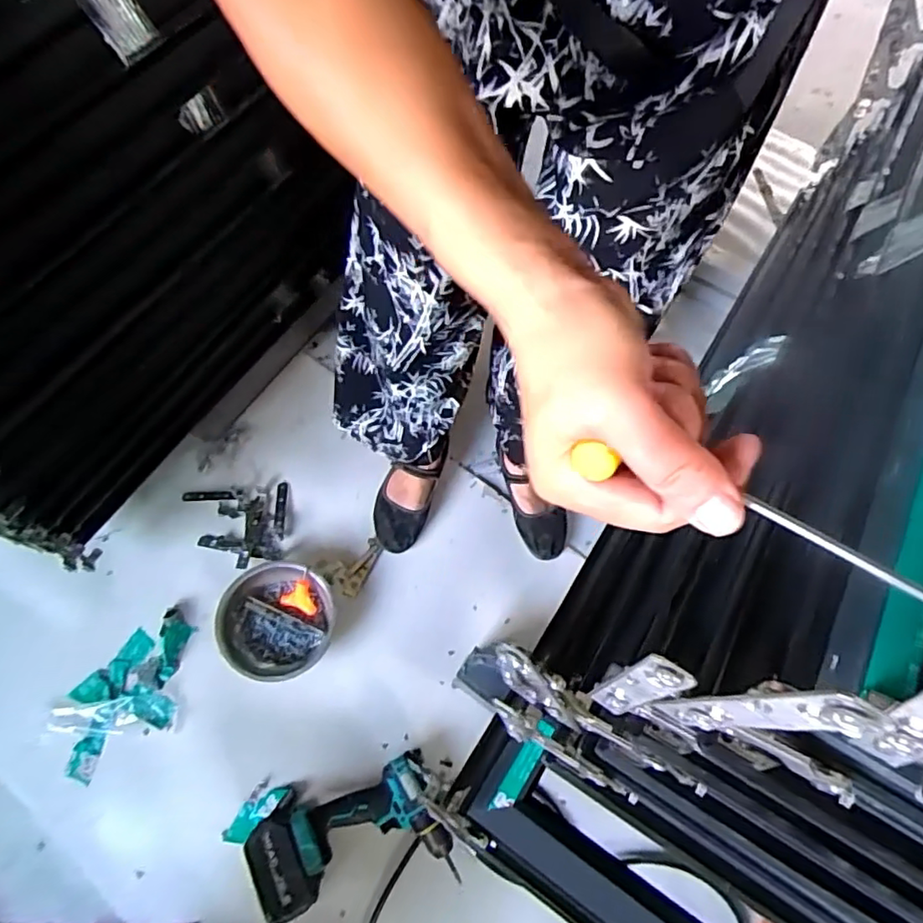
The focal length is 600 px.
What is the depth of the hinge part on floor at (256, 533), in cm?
105.4
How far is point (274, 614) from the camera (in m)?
0.93
